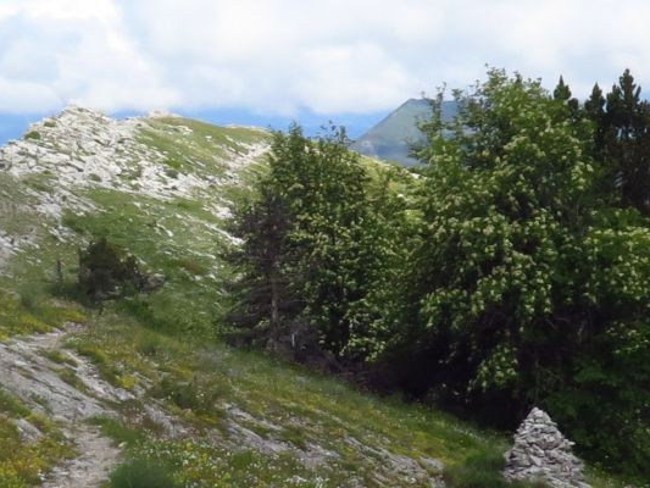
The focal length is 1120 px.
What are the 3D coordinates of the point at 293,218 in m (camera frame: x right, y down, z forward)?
(-1.28, -1.01, 45.67)

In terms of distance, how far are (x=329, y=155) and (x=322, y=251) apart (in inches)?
217

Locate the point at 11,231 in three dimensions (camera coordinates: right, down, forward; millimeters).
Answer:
(-17729, -722, 63721)

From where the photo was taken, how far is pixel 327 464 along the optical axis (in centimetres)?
2514

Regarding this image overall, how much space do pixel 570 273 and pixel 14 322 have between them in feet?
60.0

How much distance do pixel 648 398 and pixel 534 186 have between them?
24.8ft

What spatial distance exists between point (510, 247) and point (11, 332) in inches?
621

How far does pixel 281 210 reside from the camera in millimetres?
46021

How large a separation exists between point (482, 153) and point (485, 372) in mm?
7049

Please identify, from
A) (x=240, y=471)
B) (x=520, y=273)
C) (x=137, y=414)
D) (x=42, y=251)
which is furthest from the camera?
(x=42, y=251)

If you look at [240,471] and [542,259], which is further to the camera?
[542,259]

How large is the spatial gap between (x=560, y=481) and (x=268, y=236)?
23.1 meters

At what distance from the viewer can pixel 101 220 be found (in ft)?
231

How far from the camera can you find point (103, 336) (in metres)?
38.0

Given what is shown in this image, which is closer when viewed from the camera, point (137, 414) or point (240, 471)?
point (240, 471)

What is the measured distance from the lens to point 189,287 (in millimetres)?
60236

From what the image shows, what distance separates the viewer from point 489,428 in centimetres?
3819

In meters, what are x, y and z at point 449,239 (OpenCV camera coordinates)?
(3.89, -0.13, 34.96)

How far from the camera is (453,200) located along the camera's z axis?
35022 millimetres

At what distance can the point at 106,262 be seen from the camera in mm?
50512

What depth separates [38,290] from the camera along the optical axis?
1969 inches

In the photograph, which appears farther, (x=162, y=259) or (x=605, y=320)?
(x=162, y=259)

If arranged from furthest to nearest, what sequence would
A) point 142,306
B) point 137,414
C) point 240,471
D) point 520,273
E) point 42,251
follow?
point 42,251 → point 142,306 → point 520,273 → point 137,414 → point 240,471
